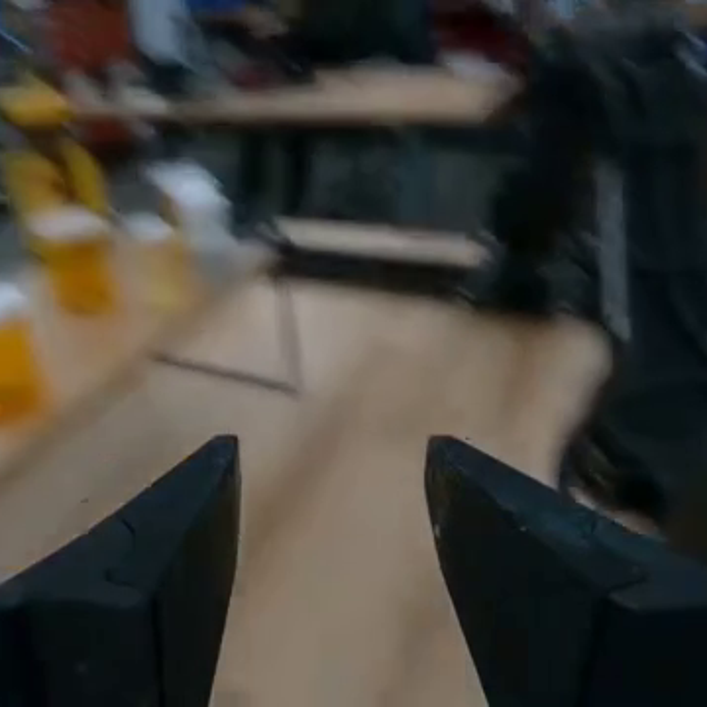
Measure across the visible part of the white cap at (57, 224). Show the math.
Actual size ≈ 6.0 cm
Edges: (28, 224), (108, 224)
Size in pixels = 108 - 28 = 80 px
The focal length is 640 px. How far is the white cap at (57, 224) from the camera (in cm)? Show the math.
Depth = focal length * actual size / size in pixels = 640 * 6.0 / 80 = 48.0 cm
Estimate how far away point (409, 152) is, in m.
2.543
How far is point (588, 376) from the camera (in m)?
0.613
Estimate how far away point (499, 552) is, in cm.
7.8
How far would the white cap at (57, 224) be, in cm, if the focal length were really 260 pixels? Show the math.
Depth = focal length * actual size / size in pixels = 260 * 6.0 / 80 = 19.5 cm
